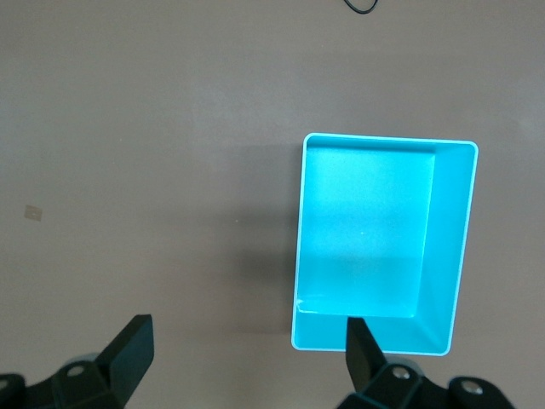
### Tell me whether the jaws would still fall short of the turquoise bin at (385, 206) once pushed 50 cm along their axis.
No.

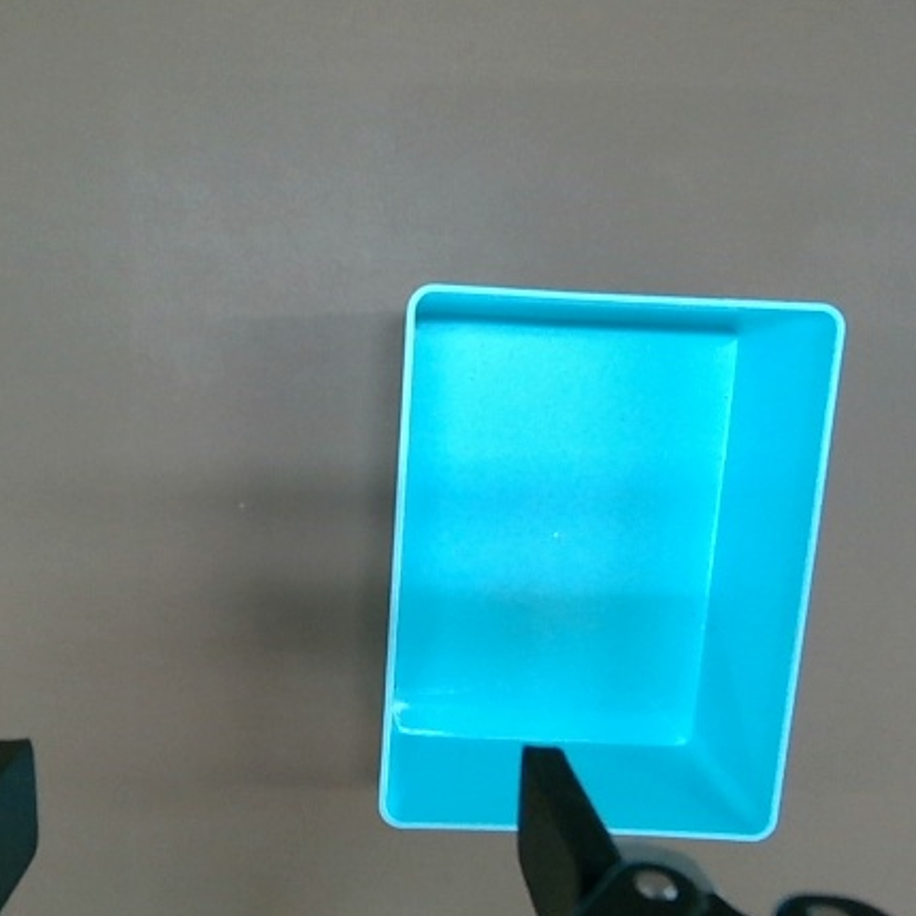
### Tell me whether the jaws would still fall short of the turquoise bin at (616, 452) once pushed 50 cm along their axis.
No.

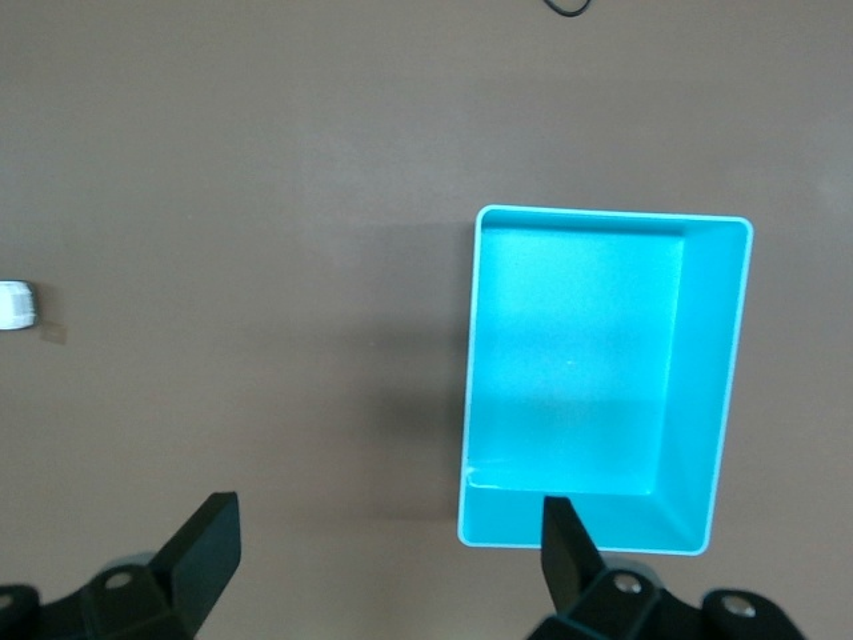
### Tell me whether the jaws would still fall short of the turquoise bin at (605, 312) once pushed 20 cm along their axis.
Yes.

